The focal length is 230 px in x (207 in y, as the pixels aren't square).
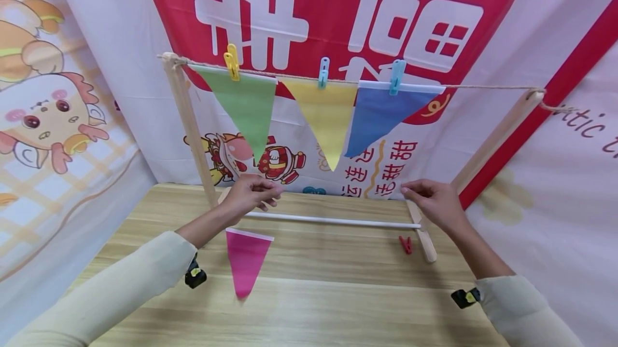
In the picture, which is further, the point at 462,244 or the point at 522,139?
the point at 522,139

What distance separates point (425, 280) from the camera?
0.565m

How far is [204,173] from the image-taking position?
0.533 meters

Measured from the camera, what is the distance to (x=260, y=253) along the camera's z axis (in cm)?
59.6

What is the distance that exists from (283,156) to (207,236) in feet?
1.138

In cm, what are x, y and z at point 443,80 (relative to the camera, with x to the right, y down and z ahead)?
(27.3, -21.8, 48.9)

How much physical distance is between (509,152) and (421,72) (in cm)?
35.6

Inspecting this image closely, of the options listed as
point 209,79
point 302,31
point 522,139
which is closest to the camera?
point 209,79

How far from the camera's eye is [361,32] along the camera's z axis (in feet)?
1.522

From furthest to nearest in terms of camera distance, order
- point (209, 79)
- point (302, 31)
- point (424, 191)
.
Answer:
point (424, 191), point (302, 31), point (209, 79)

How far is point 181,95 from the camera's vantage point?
394 mm

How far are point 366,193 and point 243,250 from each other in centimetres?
41.9

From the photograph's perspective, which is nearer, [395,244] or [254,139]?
[254,139]

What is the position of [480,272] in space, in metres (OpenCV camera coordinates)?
(0.280, 0.185, 0.389)

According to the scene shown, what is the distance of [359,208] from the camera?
0.744 meters

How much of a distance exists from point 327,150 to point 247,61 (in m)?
0.284

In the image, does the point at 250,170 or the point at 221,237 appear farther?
the point at 250,170

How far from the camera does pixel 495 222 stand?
65.5cm

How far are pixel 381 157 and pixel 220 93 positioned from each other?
0.440m

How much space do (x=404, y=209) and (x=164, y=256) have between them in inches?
26.19

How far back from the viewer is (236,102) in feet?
1.348

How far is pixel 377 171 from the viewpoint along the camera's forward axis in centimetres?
67.9

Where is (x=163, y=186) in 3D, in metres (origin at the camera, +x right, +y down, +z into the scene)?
(-0.472, 0.045, 0.727)
